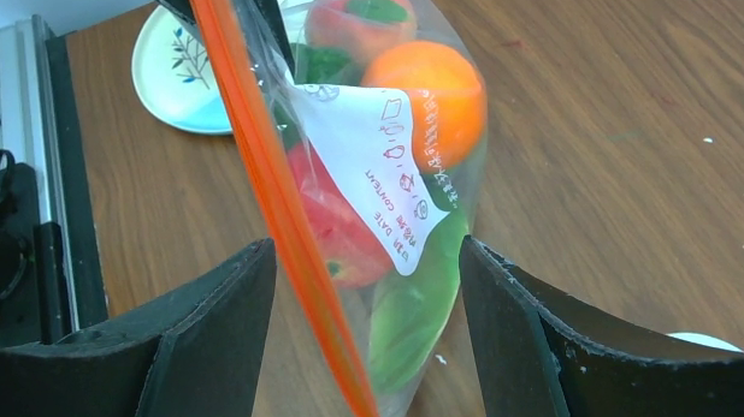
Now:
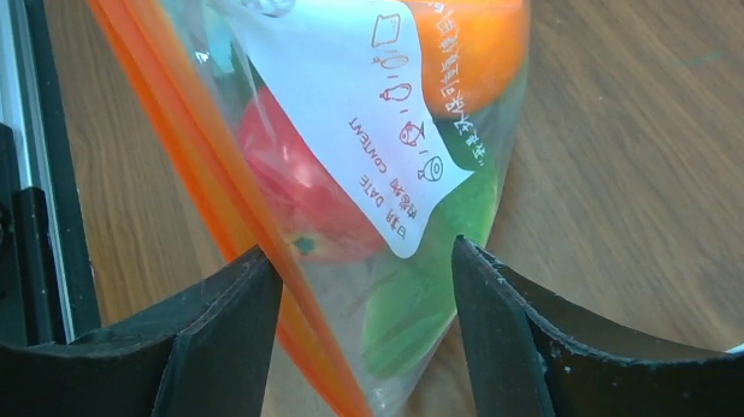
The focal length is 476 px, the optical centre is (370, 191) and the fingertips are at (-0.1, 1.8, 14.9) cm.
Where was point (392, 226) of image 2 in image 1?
[398, 251]
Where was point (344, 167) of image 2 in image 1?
[364, 205]
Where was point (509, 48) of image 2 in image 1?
[473, 121]
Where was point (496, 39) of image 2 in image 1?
[463, 114]
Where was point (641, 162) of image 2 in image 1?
[577, 215]
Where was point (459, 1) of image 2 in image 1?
[437, 88]
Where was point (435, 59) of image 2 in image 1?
[421, 128]
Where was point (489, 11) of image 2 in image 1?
[458, 94]
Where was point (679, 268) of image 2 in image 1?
[607, 301]
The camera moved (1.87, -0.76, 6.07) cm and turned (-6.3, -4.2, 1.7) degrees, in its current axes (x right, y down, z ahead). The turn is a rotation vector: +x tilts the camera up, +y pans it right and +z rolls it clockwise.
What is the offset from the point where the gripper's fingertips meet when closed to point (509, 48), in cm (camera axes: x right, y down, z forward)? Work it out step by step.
Match in image 1: (473, 121)
Lens distortion: too large to triangulate
Estimated depth ≈ 17.4 cm
Right of the camera = (x − centre x) × depth ÷ focal length = (509 − 370) × 17.4 ÷ 476 = 5.1 cm
Down from the camera = (y − centre y) × depth ÷ focal length = (48 − 191) × 17.4 ÷ 476 = -5.2 cm
Offset = (right, down, depth) − fingertips = (5.1, -5.2, 17.4) − (-0.1, 1.8, 14.9) = (5.2, -7.0, 2.5) cm
Between the fingers? no
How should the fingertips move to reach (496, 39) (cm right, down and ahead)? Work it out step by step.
Match in image 1: (463, 114)
Lens distortion: too large to triangulate
Estimated depth ≈ 16.9 cm
Right of the camera = (x − centre x) × depth ÷ focal length = (496 − 370) × 16.9 ÷ 476 = 4.5 cm
Down from the camera = (y − centre y) × depth ÷ focal length = (39 − 191) × 16.9 ÷ 476 = -5.4 cm
Offset = (right, down, depth) − fingertips = (4.5, -5.4, 16.9) − (-0.1, 1.8, 14.9) = (4.6, -7.2, 2.0) cm
Between the fingers? no
